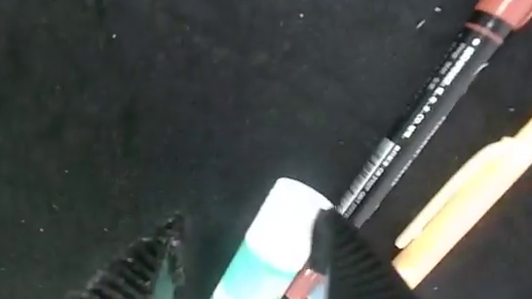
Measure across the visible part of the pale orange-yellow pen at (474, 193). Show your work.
Physical size: about 1.5 cm
Edge pixels: (454, 175), (490, 208)
Size in pixels = sqrt((490 - 454)^2 + (208 - 175)^2) = 49 px
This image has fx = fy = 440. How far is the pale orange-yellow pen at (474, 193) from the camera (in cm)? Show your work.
Distance from the camera = focal length * physical size / size in pixels = 440 * 1.5 / 49 = 13.5 cm
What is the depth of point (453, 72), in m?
0.121
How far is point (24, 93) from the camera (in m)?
0.131
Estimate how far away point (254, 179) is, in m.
0.139
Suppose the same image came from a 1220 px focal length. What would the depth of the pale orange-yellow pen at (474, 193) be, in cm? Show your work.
Distance from the camera = focal length * physical size / size in pixels = 1220 * 1.5 / 49 = 37.3 cm
